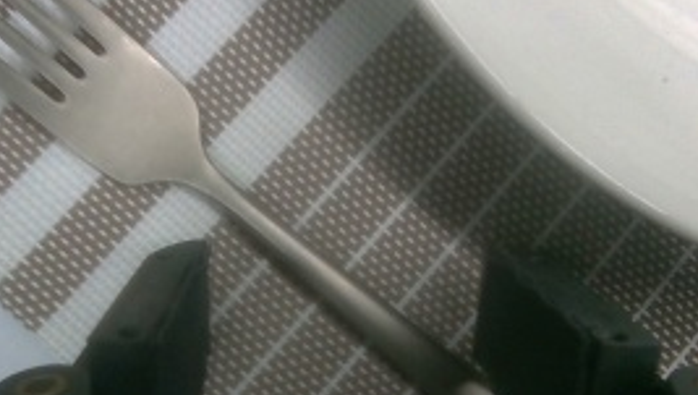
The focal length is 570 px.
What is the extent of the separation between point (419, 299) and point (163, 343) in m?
0.061

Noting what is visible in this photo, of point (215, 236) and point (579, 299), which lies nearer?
point (579, 299)

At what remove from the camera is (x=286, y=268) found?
4.28 inches

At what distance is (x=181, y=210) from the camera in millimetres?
106

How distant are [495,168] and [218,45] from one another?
59mm

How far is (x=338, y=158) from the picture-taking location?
112mm

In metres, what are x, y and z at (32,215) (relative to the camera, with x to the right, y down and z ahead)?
(-0.060, 0.003, 0.102)

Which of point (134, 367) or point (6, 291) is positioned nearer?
point (134, 367)

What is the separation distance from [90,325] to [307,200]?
4.8cm

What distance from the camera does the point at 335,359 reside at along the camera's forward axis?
0.110 metres

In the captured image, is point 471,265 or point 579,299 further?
point 471,265

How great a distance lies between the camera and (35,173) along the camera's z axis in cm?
10.2

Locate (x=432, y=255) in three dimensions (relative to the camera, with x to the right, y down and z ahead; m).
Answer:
(0.016, 0.012, 0.114)

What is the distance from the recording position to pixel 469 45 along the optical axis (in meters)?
0.083

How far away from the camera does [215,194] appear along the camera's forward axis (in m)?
0.105

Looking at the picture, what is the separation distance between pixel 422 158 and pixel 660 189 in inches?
1.63

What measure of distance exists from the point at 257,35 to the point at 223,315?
55mm

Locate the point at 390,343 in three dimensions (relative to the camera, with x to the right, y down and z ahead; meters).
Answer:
(0.008, 0.028, 0.110)

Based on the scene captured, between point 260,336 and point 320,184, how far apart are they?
0.104 ft

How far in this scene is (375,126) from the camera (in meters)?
0.113

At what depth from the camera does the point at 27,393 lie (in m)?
0.058
